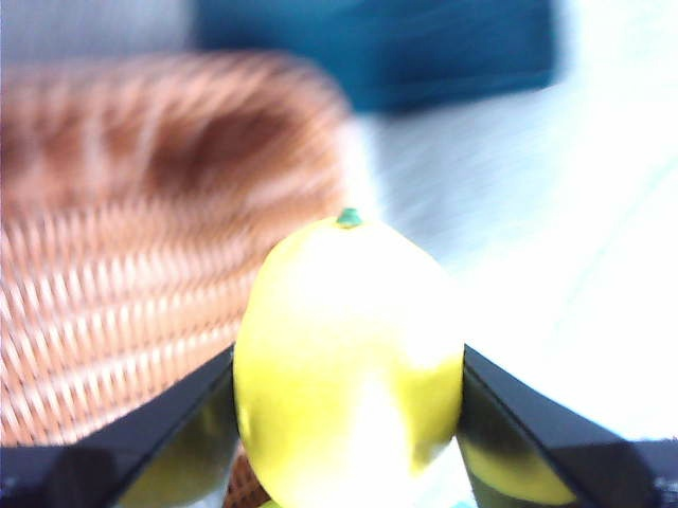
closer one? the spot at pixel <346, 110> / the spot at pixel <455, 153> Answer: The spot at pixel <346, 110>
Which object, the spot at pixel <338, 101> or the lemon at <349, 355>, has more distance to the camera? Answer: The spot at pixel <338, 101>
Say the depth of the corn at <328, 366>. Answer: I can't spot any corn.
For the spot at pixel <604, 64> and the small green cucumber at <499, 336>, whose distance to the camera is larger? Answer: This photo doesn't show any small green cucumber.
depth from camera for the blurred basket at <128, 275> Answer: Roughly 21.8 centimetres
